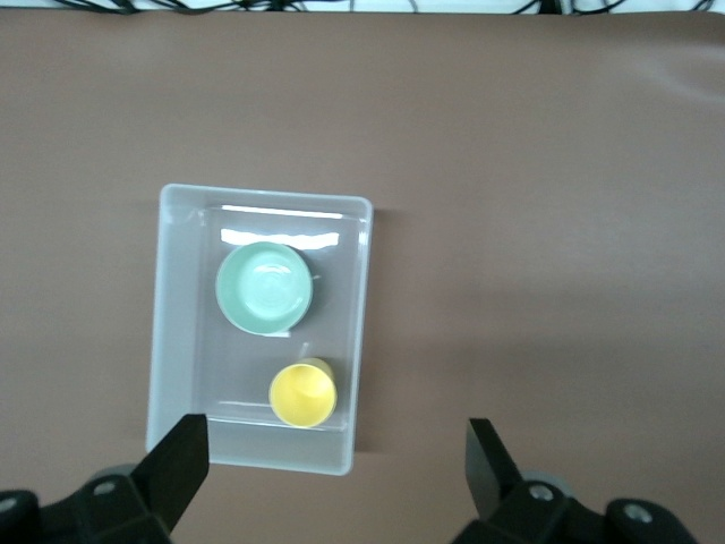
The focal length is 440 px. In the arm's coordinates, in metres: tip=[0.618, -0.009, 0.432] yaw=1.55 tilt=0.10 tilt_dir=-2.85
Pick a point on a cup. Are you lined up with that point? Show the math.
Cup: at (303, 393)
Where the gripper would land: (369, 323)
Gap right in the image ≈ -0.084 m
Gap up in the image ≈ -0.084 m
Image right, in the arm's axes = (cos(yaw), sin(yaw)) = (cos(1.55), sin(1.55)) = (0.021, 1.000)
Image up, in the arm's axes = (-sin(yaw), cos(yaw)) = (-1.000, 0.021)
Move = gap right · image right + gap up · image up = -0.084 · (0.021, 1.000) + (-0.084) · (-1.000, 0.021) = (0.082, -0.086) m
New position = tip + move = (0.618, -0.009) + (0.082, -0.086) = (0.700, -0.095) m
Length of the move = √(0.082² + (-0.086)²) = 0.119 m
Lined up (within 0.02 m)? 0.119 ≥ 0.02, so no
